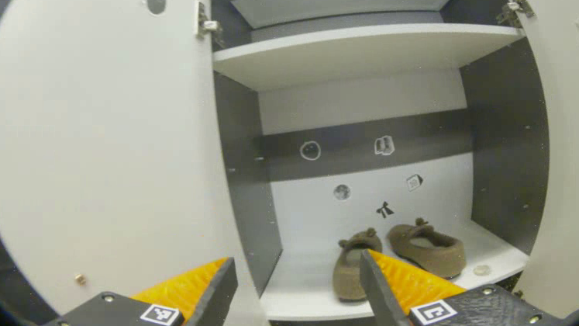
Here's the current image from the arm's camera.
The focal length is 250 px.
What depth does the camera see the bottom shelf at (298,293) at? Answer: 417 mm
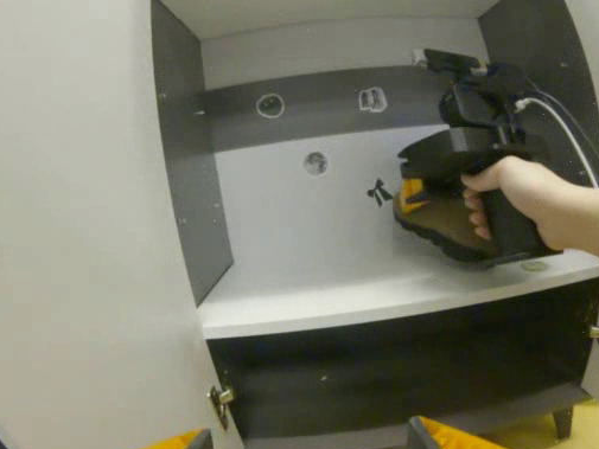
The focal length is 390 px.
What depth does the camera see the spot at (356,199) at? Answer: 588 mm
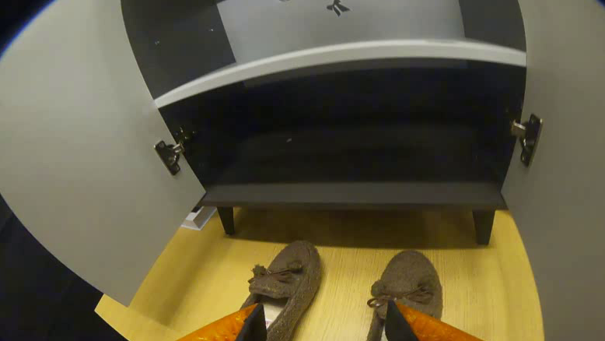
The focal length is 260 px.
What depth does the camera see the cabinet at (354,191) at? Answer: 322 mm
